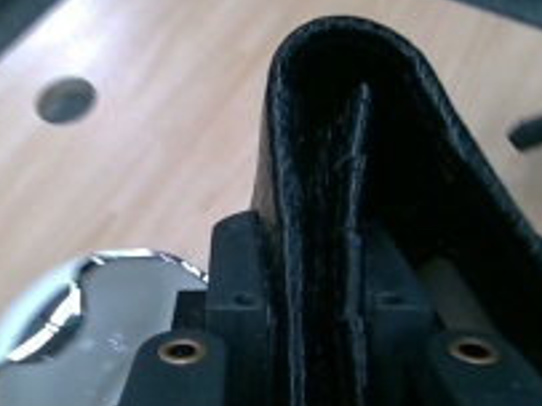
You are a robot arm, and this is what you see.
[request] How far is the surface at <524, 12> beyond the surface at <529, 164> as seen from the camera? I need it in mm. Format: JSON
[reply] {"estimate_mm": 925}
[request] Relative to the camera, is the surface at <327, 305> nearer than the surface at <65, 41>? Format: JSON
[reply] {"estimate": true}
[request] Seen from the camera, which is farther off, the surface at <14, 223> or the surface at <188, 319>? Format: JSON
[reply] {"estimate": "surface at <14, 223>"}
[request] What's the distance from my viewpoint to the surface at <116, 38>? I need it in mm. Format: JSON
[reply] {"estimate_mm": 500}
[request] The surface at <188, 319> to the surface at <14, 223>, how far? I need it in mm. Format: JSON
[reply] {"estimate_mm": 359}
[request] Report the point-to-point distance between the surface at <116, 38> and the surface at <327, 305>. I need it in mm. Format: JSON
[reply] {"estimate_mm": 466}
